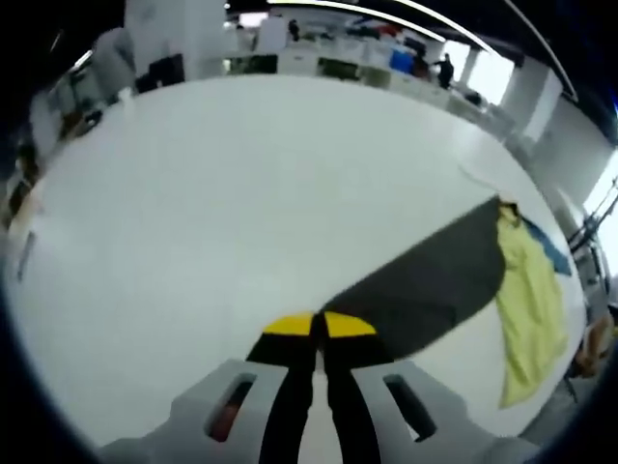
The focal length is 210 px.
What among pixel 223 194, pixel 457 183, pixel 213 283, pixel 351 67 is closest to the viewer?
pixel 213 283

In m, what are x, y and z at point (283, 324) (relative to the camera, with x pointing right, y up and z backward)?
(-0.017, -0.048, -0.092)

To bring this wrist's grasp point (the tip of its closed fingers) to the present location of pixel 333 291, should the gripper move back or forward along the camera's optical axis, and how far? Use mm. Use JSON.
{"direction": "forward", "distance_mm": 70}

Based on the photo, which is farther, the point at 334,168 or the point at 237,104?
the point at 237,104

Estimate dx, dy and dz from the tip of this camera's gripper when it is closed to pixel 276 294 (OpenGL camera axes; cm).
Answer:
(-3.6, -1.4, -6.0)

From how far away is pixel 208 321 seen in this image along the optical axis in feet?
0.514

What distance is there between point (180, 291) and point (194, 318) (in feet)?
0.110

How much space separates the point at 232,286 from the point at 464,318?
260 millimetres

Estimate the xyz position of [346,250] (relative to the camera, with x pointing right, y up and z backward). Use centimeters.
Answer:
(3.2, -2.7, -22.4)

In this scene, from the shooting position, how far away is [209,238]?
0.685ft

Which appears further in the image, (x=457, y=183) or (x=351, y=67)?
(x=351, y=67)

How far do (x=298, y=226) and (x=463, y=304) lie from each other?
219mm

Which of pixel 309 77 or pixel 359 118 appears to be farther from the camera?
pixel 309 77

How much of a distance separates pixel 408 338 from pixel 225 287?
18.2 centimetres

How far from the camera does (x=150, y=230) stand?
20.0 cm

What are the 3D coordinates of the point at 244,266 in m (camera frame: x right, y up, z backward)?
(-0.073, -0.041, -0.197)

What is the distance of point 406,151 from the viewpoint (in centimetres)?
38.8

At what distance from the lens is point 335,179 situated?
0.964 ft

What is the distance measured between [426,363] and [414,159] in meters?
0.364

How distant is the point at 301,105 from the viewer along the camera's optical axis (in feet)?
1.503

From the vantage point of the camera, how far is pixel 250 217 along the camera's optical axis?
234 mm

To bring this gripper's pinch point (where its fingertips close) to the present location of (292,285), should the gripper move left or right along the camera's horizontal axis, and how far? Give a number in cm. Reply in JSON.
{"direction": "left", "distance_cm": 2.1}

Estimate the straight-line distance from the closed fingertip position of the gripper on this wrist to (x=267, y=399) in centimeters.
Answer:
7.7

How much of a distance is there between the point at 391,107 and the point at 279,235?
60.7 centimetres

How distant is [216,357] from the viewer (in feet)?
0.454

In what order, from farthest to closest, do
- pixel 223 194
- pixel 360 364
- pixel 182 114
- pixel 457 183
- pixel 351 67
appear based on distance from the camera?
pixel 351 67
pixel 182 114
pixel 457 183
pixel 223 194
pixel 360 364

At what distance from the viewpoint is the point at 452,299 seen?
7.21 inches
